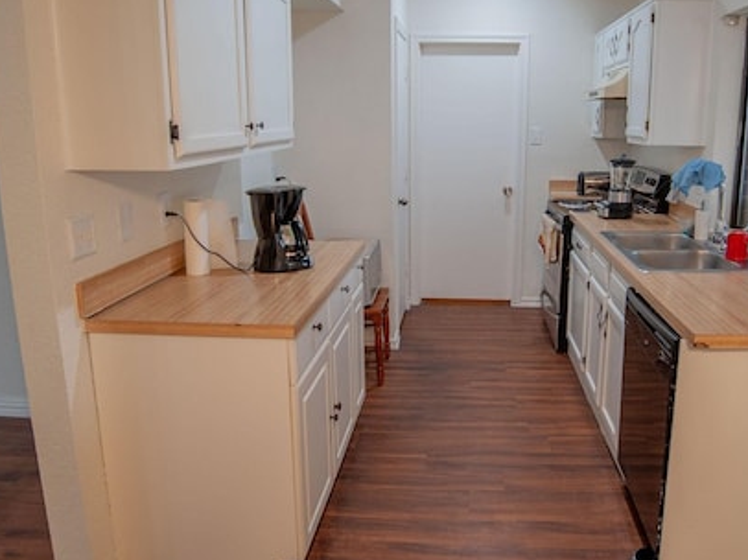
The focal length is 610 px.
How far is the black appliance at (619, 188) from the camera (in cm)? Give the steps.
Edge pixels: (619, 157), (616, 219)
Actual span ≈ 38.1 cm
Span in pixels = √((619 - 616)² + (219 - 157)²) = 62 px
Depth = focal length × actual span / span in pixels = 610 × 38.1 / 62 = 374.9 cm
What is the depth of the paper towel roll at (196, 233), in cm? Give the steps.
Edge pixels: (194, 199), (199, 276)
Actual span ≈ 28.9 cm
Span in pixels = √((199 - 194)² + (276 - 199)²) = 77 px
Depth = focal length × actual span / span in pixels = 610 × 28.9 / 77 = 228.9 cm
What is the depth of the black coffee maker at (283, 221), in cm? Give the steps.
Edge pixels: (276, 182), (283, 272)
Actual span ≈ 35.0 cm
Span in pixels = √((283 - 276)² + (272 - 182)²) = 90 px
Depth = focal length × actual span / span in pixels = 610 × 35.0 / 90 = 237.2 cm
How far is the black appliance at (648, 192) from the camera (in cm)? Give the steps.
Edge pixels: (651, 167), (651, 212)
Actual span ≈ 28.3 cm
Span in pixels = 212 - 167 = 45 px
Depth = focal length × actual span / span in pixels = 610 × 28.3 / 45 = 383.6 cm
